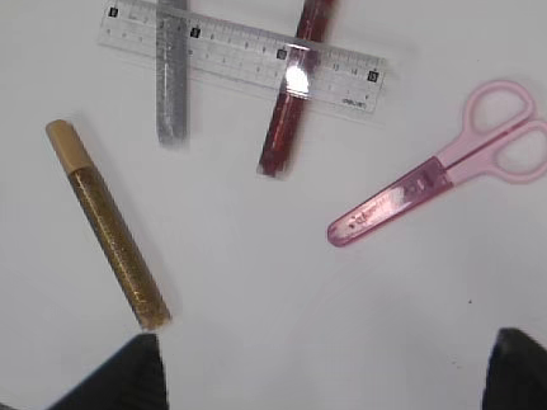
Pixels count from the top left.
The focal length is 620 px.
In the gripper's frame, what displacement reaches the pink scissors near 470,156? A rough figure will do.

3 inches to the right, then 1 inch down, then 8 inches forward

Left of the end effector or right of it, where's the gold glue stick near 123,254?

Left

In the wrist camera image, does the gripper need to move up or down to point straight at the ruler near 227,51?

Up

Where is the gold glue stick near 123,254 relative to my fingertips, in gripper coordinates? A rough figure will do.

4 inches to the left, then 3 inches down, then 8 inches forward

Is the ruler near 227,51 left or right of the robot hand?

Left

